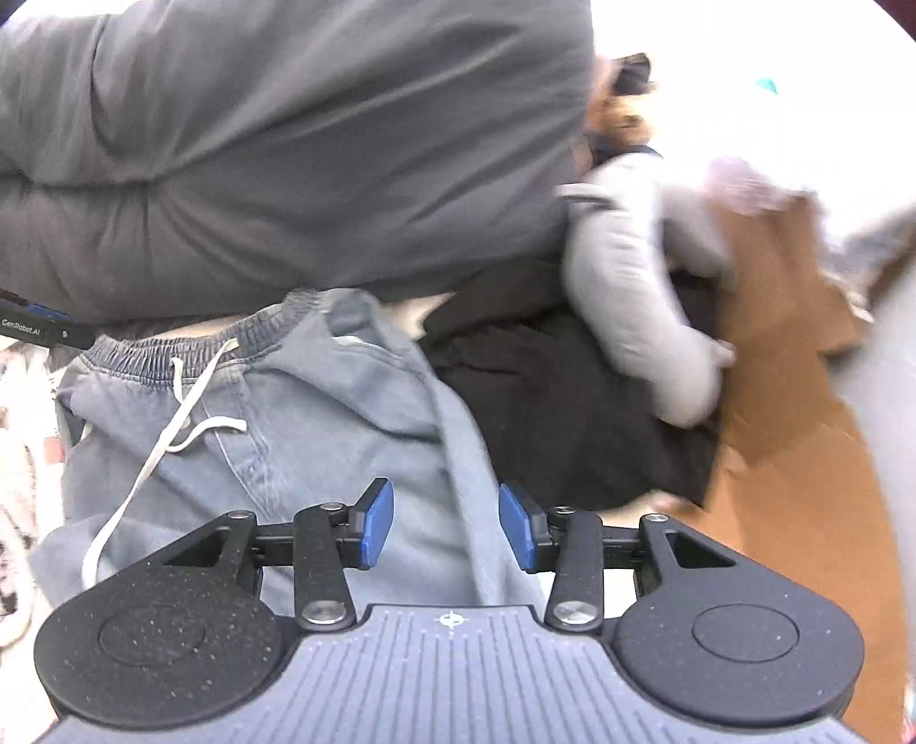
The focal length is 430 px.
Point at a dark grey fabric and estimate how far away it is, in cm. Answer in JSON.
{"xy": [195, 156], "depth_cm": 30.7}
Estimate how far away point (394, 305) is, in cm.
47.9
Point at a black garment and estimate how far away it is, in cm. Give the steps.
Location: (573, 430)
Endpoints: (497, 476), (608, 365)
Span in pixels = sqrt((608 - 497)^2 + (476 - 365)^2) = 157 px
Physical span: about 14.3 cm
Distance = focal length * physical span / span in pixels = 430 * 14.3 / 157 = 39.2 cm
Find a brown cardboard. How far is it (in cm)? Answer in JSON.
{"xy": [793, 499], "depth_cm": 37.8}
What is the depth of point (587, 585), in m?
0.065
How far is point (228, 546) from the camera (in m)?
0.072
